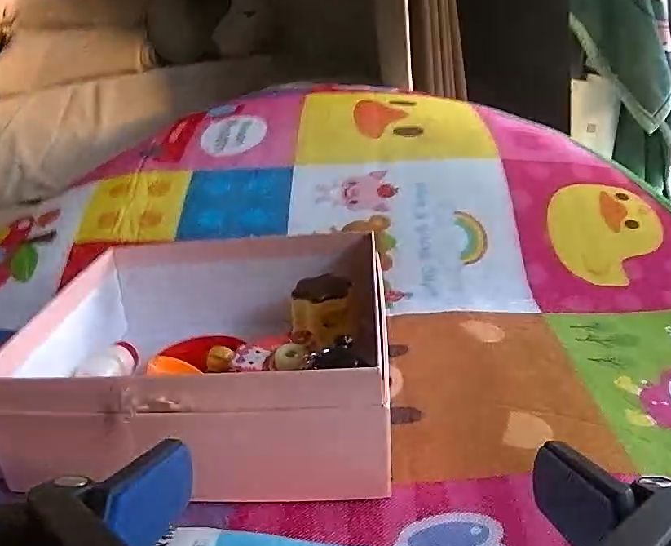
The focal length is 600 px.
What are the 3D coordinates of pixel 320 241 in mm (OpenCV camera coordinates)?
(-11, -22, 425)

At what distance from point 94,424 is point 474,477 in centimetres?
17.9

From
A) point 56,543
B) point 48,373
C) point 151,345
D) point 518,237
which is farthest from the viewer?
point 518,237

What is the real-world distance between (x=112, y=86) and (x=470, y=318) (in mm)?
1154

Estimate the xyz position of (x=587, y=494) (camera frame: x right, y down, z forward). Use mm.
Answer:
(44, 39, 96)

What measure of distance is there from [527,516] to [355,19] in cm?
133.5

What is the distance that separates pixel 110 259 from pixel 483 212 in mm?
319

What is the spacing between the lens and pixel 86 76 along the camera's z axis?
1308mm

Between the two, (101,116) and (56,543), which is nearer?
(56,543)

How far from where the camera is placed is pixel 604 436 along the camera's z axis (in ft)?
0.988

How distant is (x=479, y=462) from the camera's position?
0.284m

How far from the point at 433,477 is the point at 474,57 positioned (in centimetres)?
94.3

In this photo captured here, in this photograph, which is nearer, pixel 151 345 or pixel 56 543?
pixel 56 543

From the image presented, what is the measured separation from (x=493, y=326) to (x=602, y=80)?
4.080 feet

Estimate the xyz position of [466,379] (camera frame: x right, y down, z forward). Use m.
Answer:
(0.079, 0.064, 0.358)

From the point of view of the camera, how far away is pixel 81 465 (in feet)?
0.863

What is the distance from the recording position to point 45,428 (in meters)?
0.257

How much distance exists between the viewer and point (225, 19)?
1324 mm

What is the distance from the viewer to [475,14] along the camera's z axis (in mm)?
1028

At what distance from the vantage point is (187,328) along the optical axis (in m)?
0.440

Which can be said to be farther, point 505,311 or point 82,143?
point 82,143

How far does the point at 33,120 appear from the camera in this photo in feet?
4.336

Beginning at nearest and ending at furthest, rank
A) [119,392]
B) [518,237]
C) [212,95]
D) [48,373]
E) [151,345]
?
[119,392] < [48,373] < [151,345] < [518,237] < [212,95]
